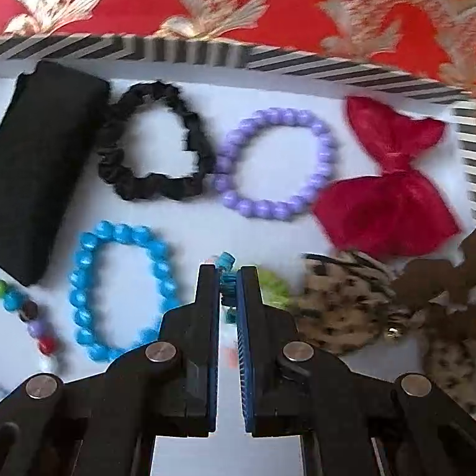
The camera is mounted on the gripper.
Q: Grasp planning: width of the black scrunchie?
[A] 0.057 m
[B] 0.104 m
[C] 0.190 m
[D] 0.031 m
A: [A]
Q: What's the camera's distance to the red bow?
[A] 0.261 m
[B] 0.372 m
[C] 0.183 m
[D] 0.128 m
A: [C]
Q: Quick one: depth of the black scrunchie?
[A] 0.279 m
[B] 0.427 m
[C] 0.182 m
A: [C]
Q: How far is it from the red bow located at [389, 215] over to the black scrunchie located at [130, 187]?
[A] 0.069 m
[B] 0.130 m
A: [B]
